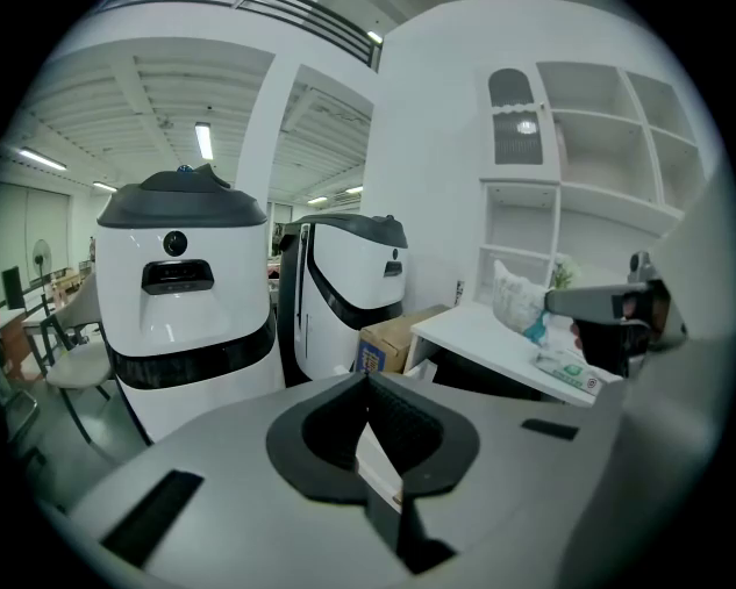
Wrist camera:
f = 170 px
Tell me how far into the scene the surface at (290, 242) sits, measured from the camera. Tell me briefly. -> From where the picture was taken, the surface at (290, 242) is about 85.7 cm away.
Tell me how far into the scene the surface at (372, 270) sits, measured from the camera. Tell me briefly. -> From where the picture was taken, the surface at (372, 270) is about 71.5 cm away.
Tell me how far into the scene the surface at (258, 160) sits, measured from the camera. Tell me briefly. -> From where the picture was taken, the surface at (258, 160) is about 80.9 cm away.
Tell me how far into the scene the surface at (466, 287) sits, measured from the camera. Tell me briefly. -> From where the picture was taken, the surface at (466, 287) is about 65.3 cm away.
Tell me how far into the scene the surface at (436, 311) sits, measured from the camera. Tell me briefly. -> From where the picture was taken, the surface at (436, 311) is about 79.7 cm away.
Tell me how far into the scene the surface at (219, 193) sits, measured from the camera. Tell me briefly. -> From where the picture was taken, the surface at (219, 193) is about 30.5 cm away.
